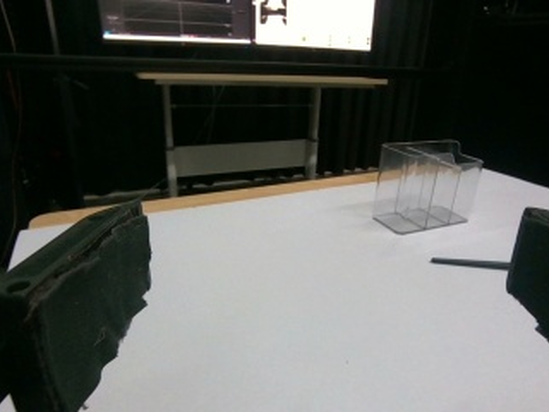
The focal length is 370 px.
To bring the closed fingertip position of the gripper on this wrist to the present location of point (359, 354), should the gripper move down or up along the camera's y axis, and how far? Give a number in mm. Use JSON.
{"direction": "down", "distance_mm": 102}

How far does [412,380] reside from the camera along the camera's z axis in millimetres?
249

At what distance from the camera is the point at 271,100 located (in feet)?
7.335

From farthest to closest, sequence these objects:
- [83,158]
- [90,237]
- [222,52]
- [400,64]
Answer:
1. [400,64]
2. [83,158]
3. [222,52]
4. [90,237]

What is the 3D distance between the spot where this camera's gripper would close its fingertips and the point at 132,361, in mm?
211

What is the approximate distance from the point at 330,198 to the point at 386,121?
7.730ft

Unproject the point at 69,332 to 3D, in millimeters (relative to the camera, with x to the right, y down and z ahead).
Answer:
(-34, 21, 64)

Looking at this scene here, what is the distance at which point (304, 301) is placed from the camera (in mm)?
328

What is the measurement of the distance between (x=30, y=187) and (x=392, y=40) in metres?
2.245

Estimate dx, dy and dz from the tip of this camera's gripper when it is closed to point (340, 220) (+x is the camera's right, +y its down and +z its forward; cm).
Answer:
(7.3, 1.2, 38.0)

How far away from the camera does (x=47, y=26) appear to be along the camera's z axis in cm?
146.4

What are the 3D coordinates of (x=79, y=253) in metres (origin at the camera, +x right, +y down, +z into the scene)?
(-0.036, 0.009, 0.071)

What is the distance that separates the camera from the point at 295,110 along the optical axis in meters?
2.321

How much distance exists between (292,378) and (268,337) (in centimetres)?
4.3

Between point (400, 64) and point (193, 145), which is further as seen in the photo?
point (400, 64)

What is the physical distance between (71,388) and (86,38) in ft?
5.788

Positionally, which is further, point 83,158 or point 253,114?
point 253,114

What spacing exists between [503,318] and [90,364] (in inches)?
13.46

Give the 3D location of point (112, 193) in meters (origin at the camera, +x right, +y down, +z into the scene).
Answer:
(-0.912, -0.072, 2.150)

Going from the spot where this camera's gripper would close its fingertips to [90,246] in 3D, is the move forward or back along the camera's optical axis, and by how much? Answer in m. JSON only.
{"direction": "back", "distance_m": 0.039}

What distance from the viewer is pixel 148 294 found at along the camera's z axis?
13.00 inches

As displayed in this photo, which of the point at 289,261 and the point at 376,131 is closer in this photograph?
the point at 289,261

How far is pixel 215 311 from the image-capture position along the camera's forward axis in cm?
31.2

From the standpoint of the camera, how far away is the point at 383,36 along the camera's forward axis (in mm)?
2395

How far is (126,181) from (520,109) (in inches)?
76.94

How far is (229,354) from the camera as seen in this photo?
26.9cm

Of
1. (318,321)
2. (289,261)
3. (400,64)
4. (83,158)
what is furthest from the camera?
(400,64)
